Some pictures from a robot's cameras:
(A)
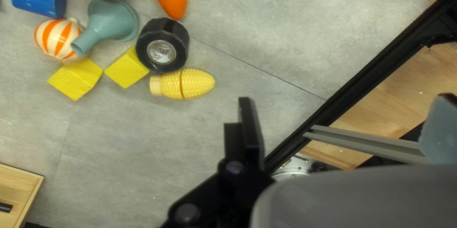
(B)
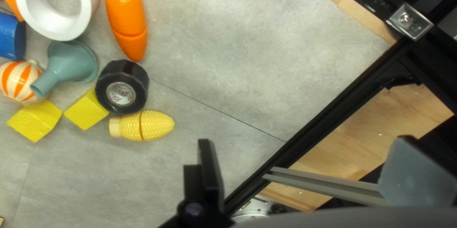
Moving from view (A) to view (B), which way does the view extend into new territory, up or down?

Up

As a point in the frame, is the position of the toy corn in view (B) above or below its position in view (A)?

Below

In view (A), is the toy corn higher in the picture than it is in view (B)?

Yes

